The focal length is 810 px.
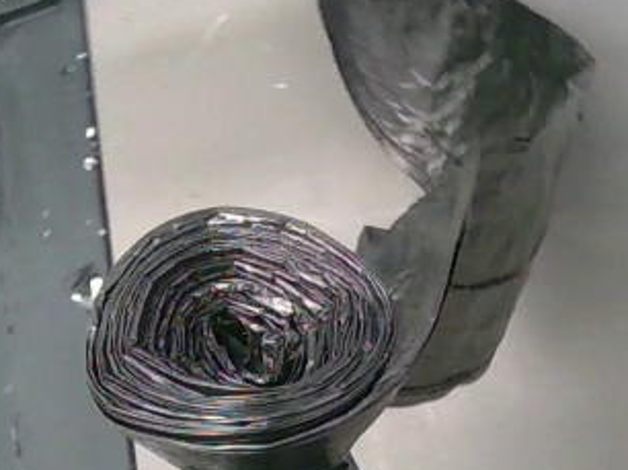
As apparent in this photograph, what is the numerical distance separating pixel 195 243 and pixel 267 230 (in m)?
0.011

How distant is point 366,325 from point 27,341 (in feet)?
1.115

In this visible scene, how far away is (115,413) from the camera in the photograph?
0.104 m

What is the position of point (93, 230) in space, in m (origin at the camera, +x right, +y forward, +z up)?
(-0.114, 0.417, 0.002)

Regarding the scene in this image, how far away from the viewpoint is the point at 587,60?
0.367 metres

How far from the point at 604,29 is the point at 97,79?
0.255 m

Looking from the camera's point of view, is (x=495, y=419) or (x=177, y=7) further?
(x=177, y=7)

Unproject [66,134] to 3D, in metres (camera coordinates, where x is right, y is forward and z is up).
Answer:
(-0.132, 0.434, 0.053)

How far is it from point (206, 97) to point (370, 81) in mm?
88

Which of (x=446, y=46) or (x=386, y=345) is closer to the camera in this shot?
(x=386, y=345)

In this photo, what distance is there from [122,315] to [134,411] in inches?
0.58

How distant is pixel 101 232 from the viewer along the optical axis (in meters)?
0.416

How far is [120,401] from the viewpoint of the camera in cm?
10.5

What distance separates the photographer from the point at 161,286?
0.115m

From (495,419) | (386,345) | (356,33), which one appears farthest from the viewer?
(356,33)

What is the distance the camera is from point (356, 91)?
39.2 centimetres

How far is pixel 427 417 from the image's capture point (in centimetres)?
35.1

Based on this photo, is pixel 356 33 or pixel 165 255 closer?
pixel 165 255

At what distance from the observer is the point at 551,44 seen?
366mm

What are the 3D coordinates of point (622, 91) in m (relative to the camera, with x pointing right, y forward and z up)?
(0.135, 0.362, 0.062)

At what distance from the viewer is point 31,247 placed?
1.383ft

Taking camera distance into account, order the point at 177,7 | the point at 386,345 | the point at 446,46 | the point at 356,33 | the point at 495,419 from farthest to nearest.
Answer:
the point at 177,7, the point at 356,33, the point at 446,46, the point at 495,419, the point at 386,345

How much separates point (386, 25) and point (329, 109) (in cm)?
4.7
